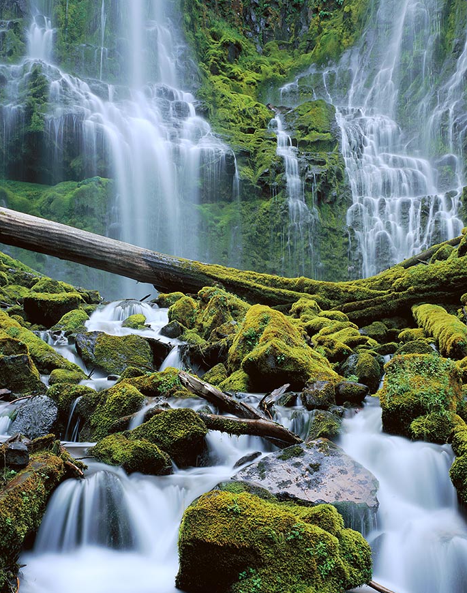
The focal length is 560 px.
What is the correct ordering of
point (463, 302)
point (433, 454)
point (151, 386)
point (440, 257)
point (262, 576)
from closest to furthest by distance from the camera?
point (262, 576)
point (433, 454)
point (151, 386)
point (463, 302)
point (440, 257)

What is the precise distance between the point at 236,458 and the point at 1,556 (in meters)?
2.03

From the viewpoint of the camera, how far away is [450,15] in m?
20.5

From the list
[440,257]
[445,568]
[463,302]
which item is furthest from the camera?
[440,257]

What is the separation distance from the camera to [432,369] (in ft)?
16.3

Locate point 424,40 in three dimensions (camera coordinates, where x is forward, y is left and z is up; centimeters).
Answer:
(2105, -759, 1015)

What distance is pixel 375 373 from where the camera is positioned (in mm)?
6296

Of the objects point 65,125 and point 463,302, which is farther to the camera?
point 65,125

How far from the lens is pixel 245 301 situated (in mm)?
9638

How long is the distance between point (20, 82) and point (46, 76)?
2.83ft

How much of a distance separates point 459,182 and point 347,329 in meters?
13.0

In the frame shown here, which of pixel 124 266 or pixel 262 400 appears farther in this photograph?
pixel 124 266

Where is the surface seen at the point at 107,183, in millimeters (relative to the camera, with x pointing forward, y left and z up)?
(17776, 4062, 3656)

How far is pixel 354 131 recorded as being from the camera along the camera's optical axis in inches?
814

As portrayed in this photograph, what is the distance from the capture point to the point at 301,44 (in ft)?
82.5

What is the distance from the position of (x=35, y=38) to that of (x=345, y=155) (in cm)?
1221

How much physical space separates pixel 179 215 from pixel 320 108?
7.62 m

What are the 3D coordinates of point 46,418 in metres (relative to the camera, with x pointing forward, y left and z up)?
(5.23, 1.68, -1.08)

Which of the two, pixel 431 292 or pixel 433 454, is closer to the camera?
pixel 433 454

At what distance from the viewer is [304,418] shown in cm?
542

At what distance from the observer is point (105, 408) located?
521cm

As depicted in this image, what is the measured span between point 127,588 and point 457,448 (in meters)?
2.44

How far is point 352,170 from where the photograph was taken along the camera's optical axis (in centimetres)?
1963
